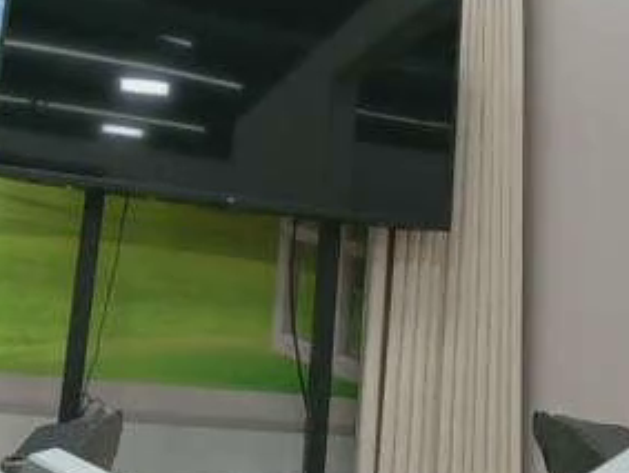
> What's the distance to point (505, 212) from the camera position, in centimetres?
199.0 cm.
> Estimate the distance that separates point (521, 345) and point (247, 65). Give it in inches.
About 33.9 in.
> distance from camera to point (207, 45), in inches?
Somewhere near 69.2 in.
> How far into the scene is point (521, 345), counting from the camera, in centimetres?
That's 195.7 cm.
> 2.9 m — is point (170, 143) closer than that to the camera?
yes
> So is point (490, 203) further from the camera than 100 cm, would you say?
yes
